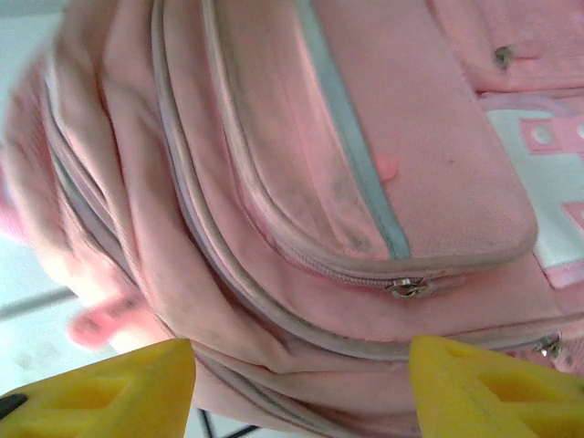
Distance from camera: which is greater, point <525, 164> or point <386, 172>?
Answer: Point <525, 164>
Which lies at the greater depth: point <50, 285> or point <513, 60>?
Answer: Point <513, 60>
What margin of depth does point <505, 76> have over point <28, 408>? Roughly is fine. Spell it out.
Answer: One hundred sixty-nine millimetres
